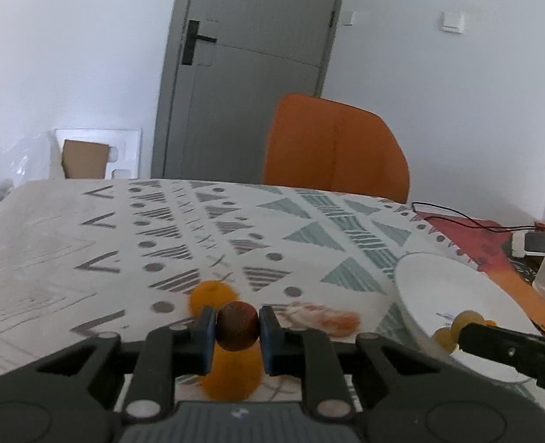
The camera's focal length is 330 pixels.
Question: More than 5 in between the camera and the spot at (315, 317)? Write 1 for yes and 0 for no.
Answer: 1

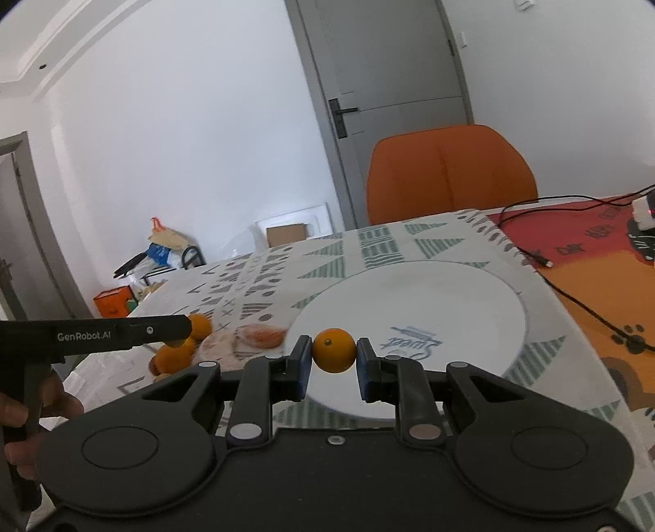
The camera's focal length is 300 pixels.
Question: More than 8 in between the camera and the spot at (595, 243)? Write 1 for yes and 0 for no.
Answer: 1

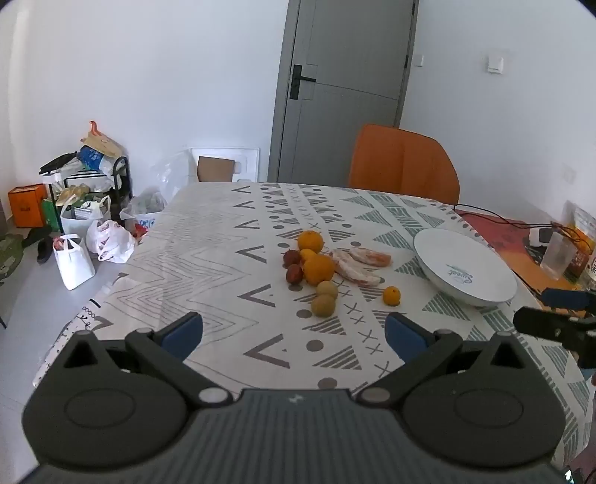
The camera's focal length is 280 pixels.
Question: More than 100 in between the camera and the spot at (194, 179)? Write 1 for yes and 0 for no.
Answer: 0

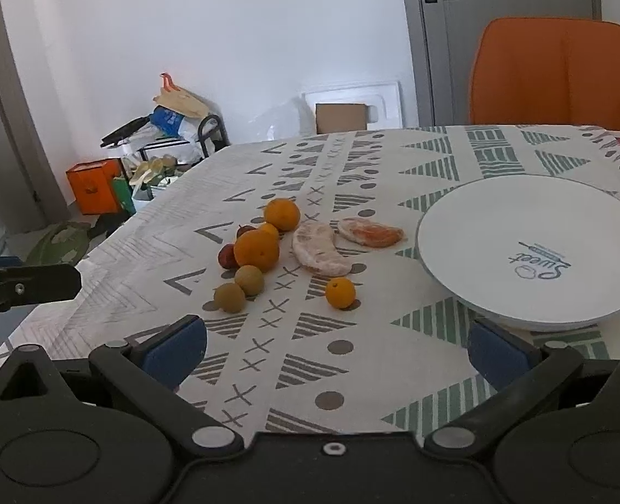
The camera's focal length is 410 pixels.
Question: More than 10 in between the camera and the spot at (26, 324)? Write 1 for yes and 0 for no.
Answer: 1

